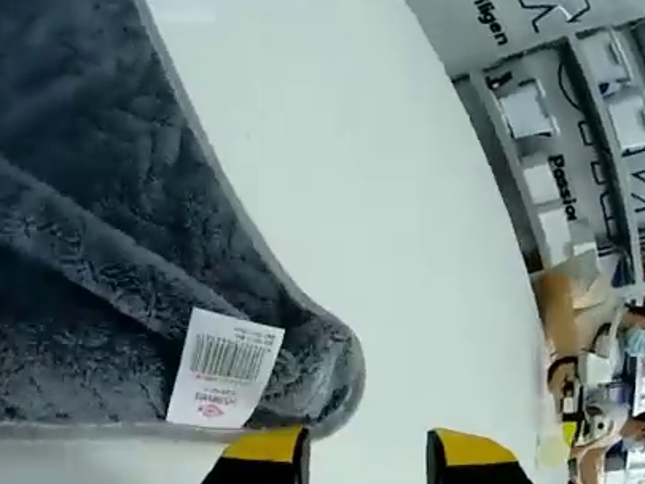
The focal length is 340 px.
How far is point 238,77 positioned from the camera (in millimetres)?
180

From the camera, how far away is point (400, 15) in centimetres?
49.8

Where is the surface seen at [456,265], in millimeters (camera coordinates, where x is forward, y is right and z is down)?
(338, 143, 24)

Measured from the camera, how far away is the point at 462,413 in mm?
269

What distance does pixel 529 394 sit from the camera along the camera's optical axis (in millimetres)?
474

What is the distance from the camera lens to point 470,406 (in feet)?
0.933

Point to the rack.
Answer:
(641, 163)

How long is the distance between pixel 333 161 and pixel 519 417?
48.0cm

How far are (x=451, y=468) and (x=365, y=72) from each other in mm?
334

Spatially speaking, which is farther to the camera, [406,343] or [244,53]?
[406,343]

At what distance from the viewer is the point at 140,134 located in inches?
4.91

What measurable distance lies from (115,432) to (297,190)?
0.508 feet

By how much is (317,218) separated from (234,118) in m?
0.077

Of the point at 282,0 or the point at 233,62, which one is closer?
the point at 233,62

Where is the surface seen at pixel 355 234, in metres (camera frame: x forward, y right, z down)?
(0.224, 0.022, -0.005)

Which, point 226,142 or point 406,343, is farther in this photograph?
point 406,343

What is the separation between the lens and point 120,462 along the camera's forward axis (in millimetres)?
86

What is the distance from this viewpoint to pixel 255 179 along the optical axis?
0.173 m
